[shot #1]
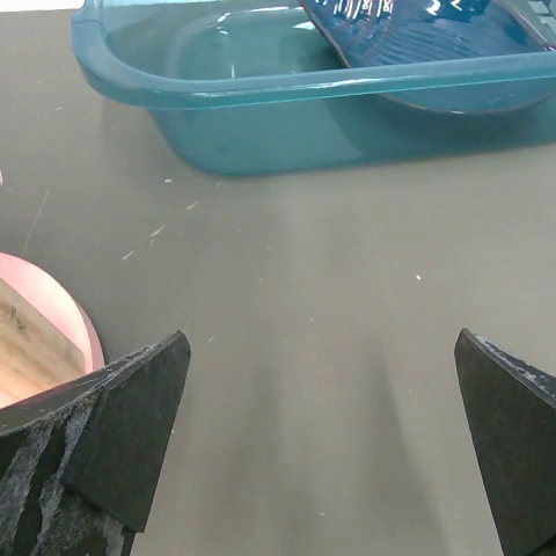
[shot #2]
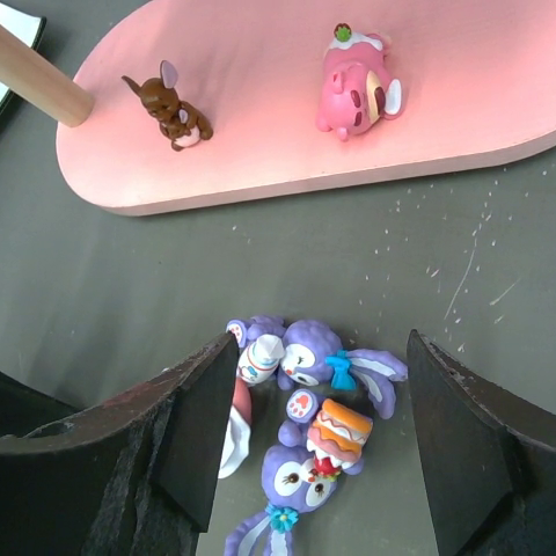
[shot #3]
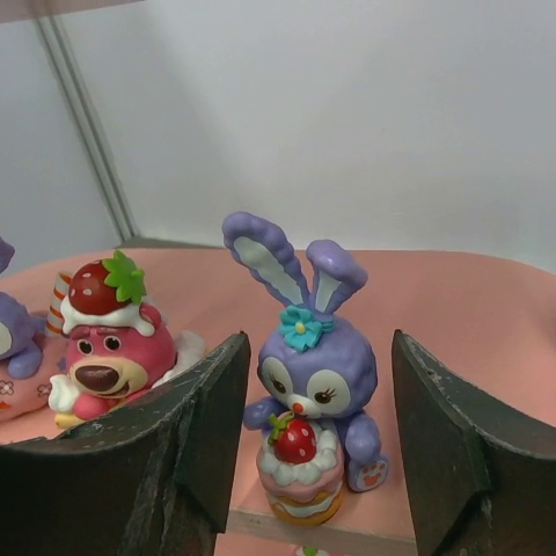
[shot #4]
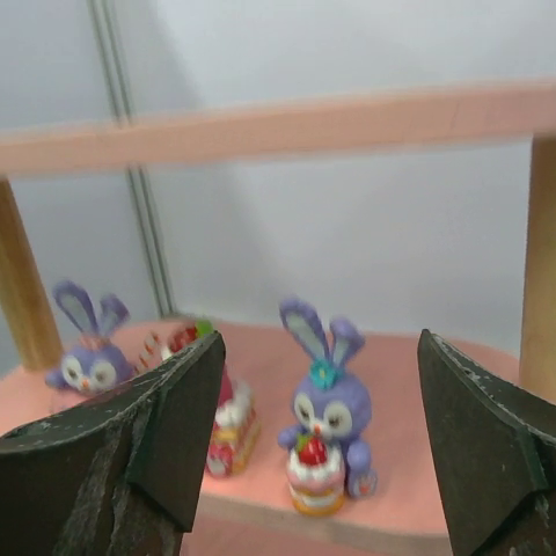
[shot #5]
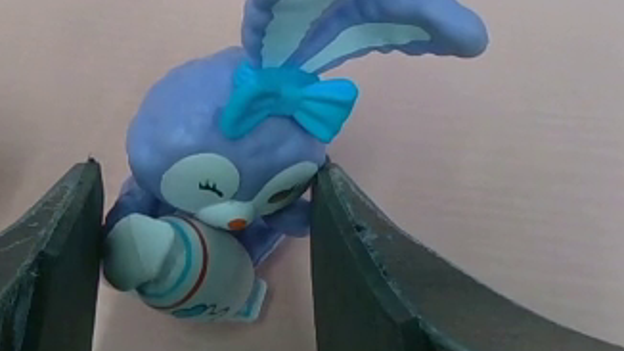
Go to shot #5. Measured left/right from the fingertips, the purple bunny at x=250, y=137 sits 0.7cm to the right.
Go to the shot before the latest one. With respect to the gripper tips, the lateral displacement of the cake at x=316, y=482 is 0.3cm to the left.
